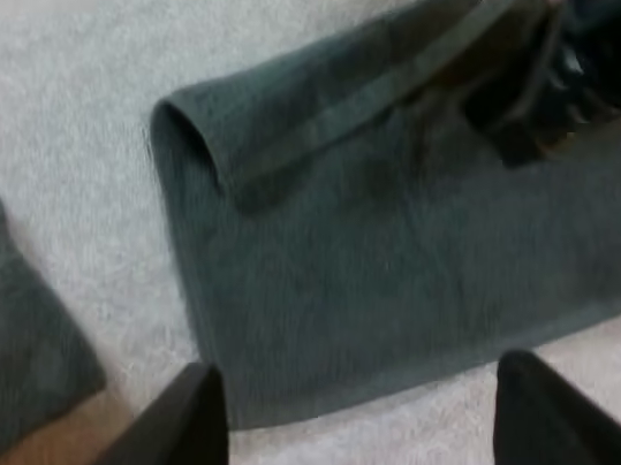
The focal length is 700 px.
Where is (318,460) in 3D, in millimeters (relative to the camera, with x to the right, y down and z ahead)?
(4, 121, 372)

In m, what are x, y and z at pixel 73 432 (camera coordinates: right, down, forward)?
(-0.119, 0.100, 0.360)

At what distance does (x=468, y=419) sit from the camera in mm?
389

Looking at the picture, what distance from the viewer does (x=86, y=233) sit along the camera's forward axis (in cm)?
39.0

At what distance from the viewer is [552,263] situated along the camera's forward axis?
1.378 feet

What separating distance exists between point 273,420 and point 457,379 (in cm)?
10.6

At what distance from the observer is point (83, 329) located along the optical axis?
37.5 cm

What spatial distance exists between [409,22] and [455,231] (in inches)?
5.46

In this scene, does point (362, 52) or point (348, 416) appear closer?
point (348, 416)

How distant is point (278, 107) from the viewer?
41.9 centimetres

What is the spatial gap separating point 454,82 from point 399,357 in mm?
177

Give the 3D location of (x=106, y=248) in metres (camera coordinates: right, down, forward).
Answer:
(-0.111, 0.008, 0.389)

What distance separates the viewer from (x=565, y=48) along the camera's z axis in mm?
283

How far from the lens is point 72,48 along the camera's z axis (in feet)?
1.374

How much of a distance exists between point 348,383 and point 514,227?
0.139 meters

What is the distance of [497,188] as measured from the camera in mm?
427

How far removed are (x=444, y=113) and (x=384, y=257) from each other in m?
0.102

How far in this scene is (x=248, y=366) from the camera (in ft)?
1.245

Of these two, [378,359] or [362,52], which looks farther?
[362,52]

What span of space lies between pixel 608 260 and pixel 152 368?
27.6cm

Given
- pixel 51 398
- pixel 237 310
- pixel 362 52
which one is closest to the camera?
pixel 51 398

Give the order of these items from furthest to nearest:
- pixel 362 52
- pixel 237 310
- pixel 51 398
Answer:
1. pixel 362 52
2. pixel 237 310
3. pixel 51 398

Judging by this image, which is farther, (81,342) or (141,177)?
(141,177)
